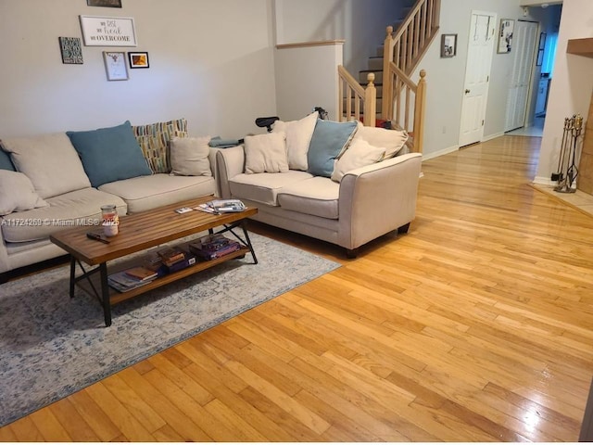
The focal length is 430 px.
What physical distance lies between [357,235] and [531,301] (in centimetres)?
113

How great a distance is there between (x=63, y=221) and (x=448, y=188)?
151 inches

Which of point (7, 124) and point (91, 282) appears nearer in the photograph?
point (91, 282)

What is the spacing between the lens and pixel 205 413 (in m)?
1.76

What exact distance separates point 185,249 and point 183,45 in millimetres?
2536

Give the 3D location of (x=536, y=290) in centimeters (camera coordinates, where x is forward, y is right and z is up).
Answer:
(264, 146, -41)

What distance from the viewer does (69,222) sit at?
3.00m

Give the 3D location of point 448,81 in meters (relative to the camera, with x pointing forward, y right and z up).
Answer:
(6.39, 2.25, 2.08)

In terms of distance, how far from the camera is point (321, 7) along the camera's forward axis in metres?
5.75

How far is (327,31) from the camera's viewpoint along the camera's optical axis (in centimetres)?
589

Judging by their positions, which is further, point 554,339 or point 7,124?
point 7,124

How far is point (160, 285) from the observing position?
256cm

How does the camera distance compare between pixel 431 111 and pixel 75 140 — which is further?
pixel 431 111

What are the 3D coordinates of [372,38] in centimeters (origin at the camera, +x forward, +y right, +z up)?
(662, 117, 281)

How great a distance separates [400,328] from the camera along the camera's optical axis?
229 centimetres

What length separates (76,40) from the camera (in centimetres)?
374

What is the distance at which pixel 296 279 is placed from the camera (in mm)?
2857

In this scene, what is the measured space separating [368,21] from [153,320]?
5664 millimetres

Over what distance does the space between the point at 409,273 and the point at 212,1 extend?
3.59m

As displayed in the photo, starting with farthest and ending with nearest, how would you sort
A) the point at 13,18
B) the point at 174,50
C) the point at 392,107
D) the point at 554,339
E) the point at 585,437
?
the point at 392,107
the point at 174,50
the point at 13,18
the point at 554,339
the point at 585,437

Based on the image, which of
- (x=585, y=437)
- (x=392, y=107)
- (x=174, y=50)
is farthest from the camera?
(x=392, y=107)

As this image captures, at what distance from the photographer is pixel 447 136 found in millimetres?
6727

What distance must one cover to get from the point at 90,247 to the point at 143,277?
336 mm
